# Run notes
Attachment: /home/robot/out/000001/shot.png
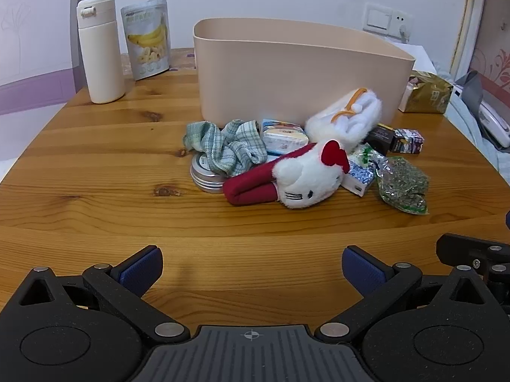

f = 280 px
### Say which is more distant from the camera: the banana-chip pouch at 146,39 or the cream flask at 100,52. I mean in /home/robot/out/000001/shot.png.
the banana-chip pouch

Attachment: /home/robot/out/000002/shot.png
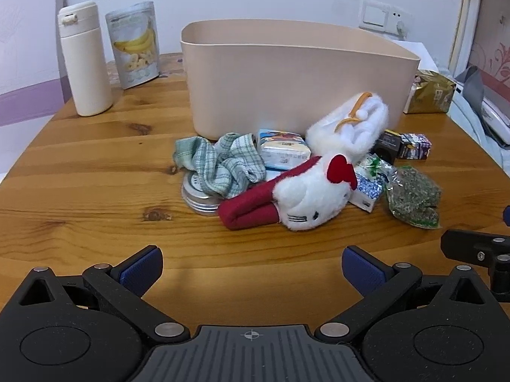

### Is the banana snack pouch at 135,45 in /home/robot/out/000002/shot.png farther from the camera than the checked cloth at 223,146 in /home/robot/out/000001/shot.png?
yes

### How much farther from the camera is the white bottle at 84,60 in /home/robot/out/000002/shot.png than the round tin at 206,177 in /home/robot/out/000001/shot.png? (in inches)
2.8 in

